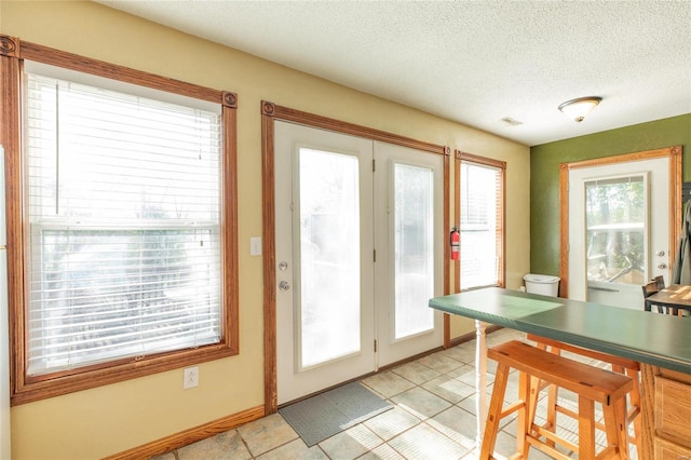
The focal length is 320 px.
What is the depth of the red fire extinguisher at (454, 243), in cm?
342.2
